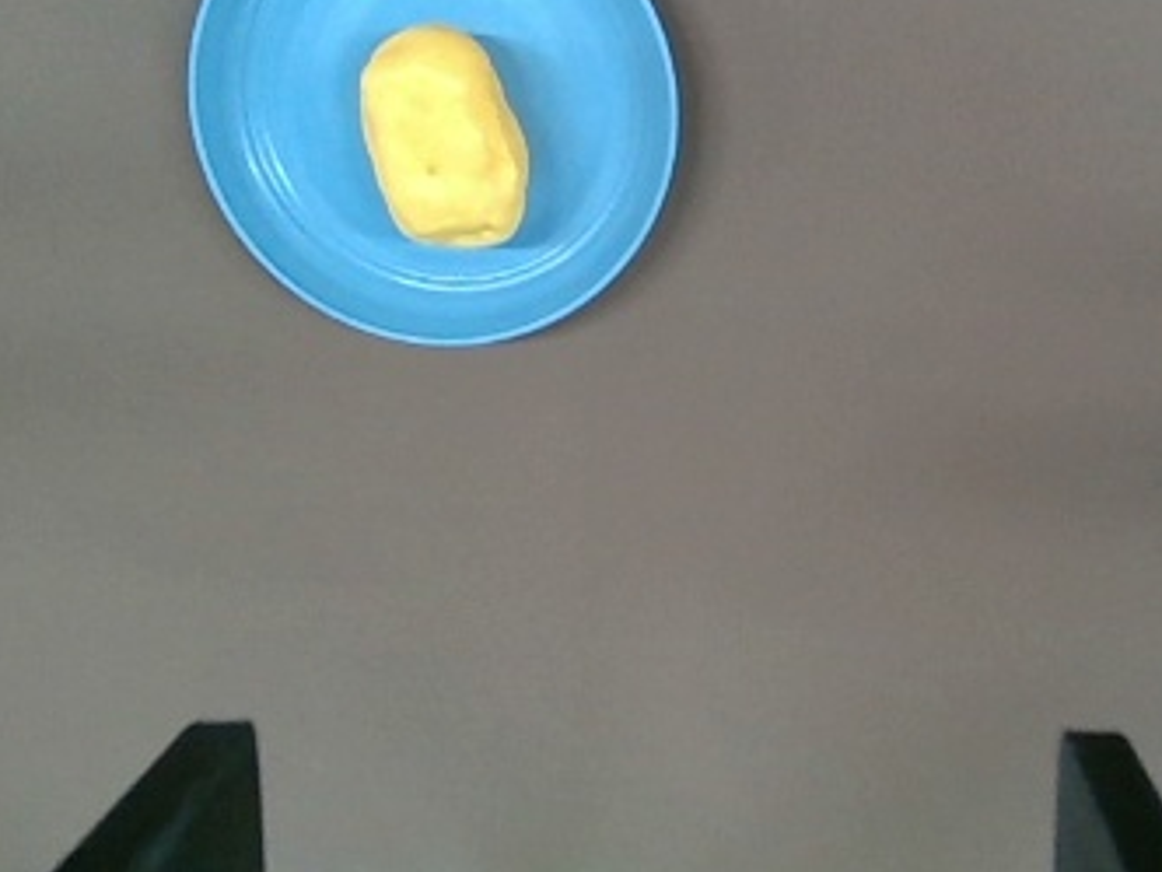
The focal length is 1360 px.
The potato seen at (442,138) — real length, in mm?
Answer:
89 millimeters
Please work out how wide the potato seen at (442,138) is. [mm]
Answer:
58 millimeters
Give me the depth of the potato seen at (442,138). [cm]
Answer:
52.1 centimeters
